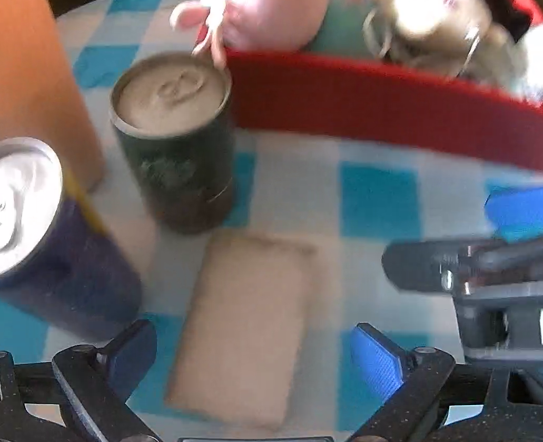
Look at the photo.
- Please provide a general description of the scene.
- The view looks down on a blue and white checked surface holding two cans and a flat, tan rectangular object. A red container with assorted items, including something pink, is at the top, and a black object is on the right. Parts of a dark gripper with grey pads are visible along the bottom edge.
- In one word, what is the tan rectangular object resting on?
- Cloth
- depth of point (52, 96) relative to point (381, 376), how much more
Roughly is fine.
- 0.05 m
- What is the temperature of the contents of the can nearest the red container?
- The photo cannot show that.
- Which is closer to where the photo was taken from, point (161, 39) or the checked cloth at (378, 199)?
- The checked cloth at (378, 199)
